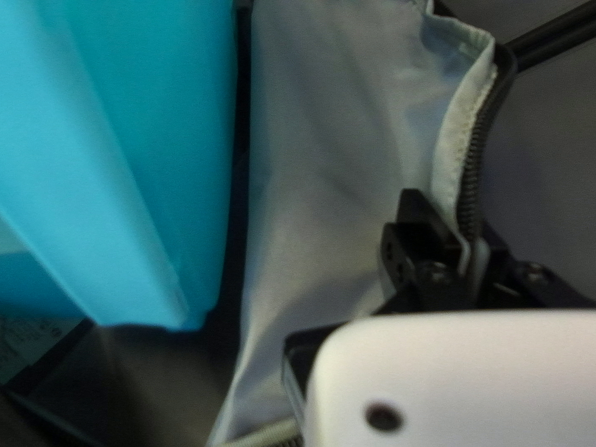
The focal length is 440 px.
Looking at the spot at x=554, y=334 and the spot at x=361, y=155, what sits nearer the lens is the spot at x=554, y=334.
The distance separating the spot at x=387, y=332 and the spot at x=361, y=155 is roughly 120 mm.
The spot at x=376, y=246 and the spot at x=485, y=280 differ in depth, and the closer of them is the spot at x=485, y=280.
